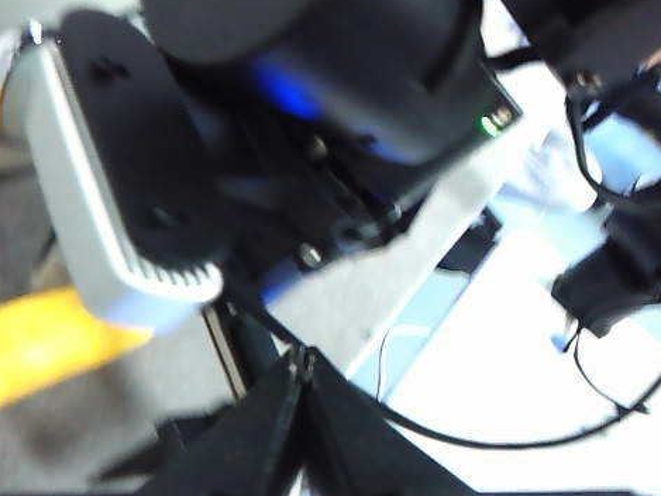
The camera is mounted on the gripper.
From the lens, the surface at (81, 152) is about 0.140 meters away.
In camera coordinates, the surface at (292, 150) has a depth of 0.163 meters.
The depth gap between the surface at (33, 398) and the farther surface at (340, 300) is 0.136 meters.
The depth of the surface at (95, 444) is 0.290 meters.
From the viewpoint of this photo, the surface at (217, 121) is 0.161 meters away.
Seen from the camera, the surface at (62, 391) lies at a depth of 0.296 meters.
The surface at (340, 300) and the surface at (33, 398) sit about 0.199 meters from each other.
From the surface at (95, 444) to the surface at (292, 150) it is 0.198 meters.
